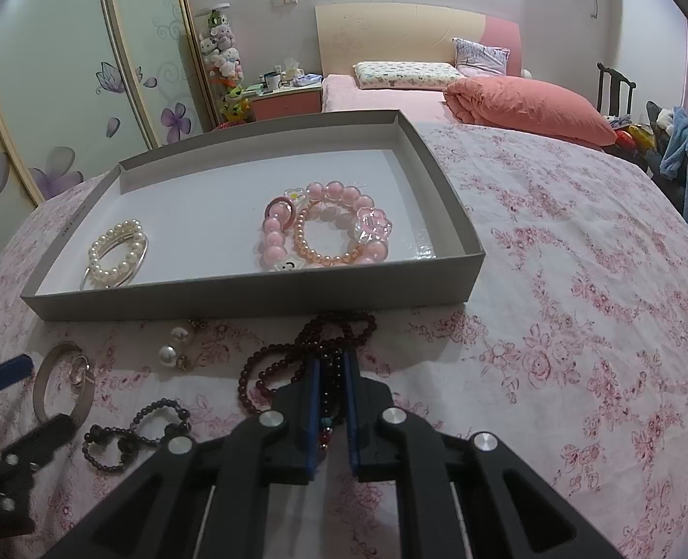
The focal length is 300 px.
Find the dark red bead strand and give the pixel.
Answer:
[304,351]

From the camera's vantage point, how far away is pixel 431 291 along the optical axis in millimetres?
134

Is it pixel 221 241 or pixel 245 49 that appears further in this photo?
pixel 245 49

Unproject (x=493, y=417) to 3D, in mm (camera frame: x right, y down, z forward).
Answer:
(64, 58, 106)

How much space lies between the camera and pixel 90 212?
0.221 metres

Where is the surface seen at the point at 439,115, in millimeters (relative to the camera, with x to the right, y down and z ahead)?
(428, -726, 1125)

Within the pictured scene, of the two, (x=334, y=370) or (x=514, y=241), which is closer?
(x=334, y=370)

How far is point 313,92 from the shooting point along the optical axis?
5.113 feet

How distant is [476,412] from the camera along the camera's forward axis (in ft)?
0.356

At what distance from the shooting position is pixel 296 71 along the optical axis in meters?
1.621

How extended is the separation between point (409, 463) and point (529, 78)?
2593mm

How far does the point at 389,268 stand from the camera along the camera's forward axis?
4.74 inches

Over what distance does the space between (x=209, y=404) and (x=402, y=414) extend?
8.9 centimetres

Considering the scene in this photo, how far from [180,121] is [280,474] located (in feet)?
6.624

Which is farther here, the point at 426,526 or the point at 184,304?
the point at 184,304

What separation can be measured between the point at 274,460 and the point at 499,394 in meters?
0.100

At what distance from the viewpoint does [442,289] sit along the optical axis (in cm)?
13.3

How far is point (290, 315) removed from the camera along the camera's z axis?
5.74 inches
